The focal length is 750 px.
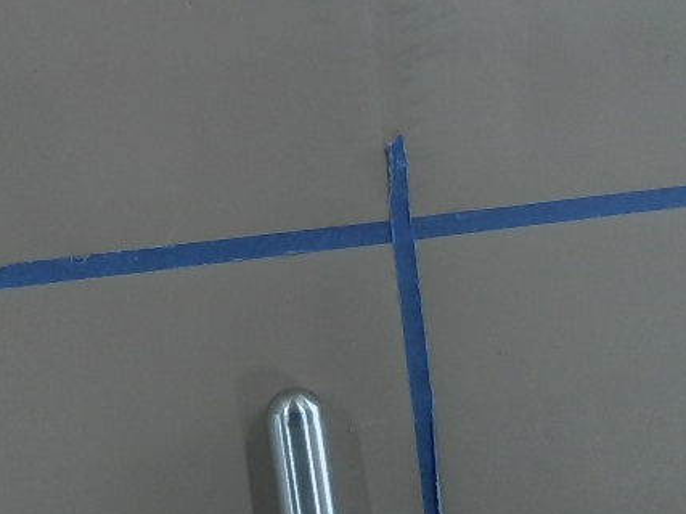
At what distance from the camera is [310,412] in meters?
0.31

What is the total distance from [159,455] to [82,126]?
138 millimetres

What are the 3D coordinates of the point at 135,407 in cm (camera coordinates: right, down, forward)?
(-8.4, 6.1, 30.9)

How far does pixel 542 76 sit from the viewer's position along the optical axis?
1.083ft

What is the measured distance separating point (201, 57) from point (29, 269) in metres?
0.11

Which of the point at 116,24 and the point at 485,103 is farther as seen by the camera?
the point at 485,103

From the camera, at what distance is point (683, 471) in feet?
1.12

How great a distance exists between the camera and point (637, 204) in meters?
0.34

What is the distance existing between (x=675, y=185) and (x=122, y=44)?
0.25 metres

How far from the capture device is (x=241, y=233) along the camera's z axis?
1.028 feet

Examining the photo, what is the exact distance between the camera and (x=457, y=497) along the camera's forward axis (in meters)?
0.33

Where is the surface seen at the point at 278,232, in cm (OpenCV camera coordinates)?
(-2.7, -1.1, 31.6)

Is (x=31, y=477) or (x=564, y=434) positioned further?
(x=564, y=434)

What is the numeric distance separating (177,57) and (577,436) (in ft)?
0.79

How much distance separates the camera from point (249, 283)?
314 mm

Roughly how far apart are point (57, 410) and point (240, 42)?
168 millimetres

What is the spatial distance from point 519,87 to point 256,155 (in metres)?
0.12

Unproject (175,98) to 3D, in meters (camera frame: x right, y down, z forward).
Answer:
(-0.069, -0.065, 0.308)

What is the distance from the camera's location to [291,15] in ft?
1.03

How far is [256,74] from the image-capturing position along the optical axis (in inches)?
12.30

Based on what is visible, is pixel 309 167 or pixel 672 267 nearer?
pixel 309 167
